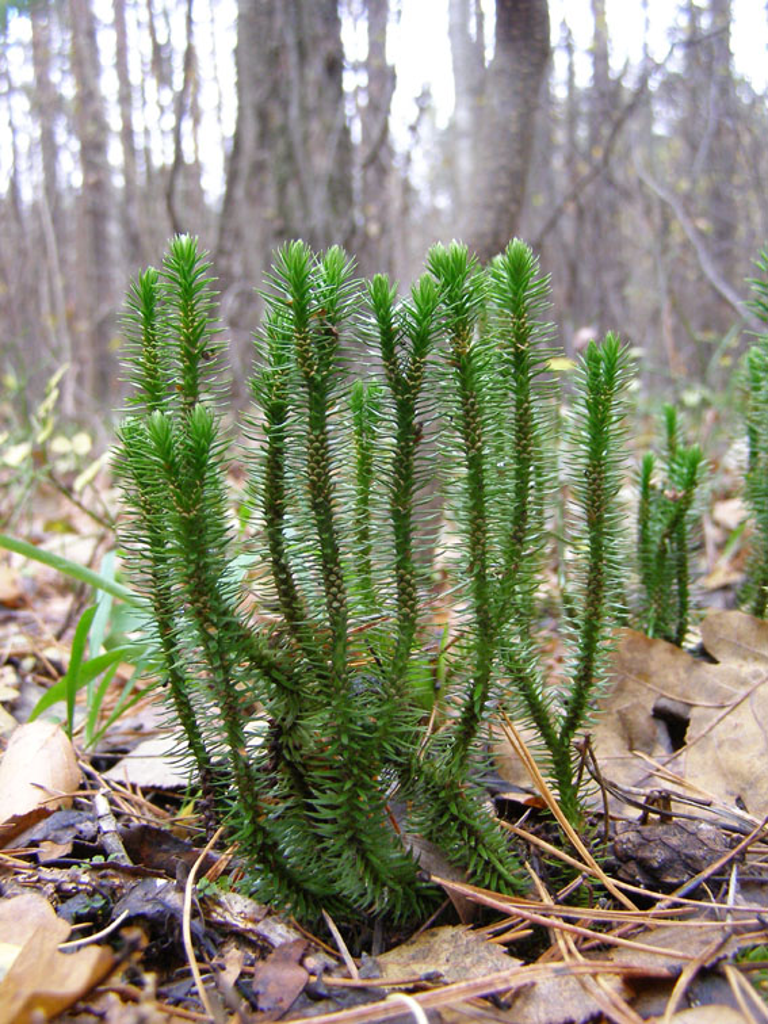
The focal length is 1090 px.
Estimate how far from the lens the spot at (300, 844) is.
approximately 8.1 in
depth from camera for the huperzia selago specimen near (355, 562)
approximately 7.9 in
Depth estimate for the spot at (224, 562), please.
approximately 7.7 in
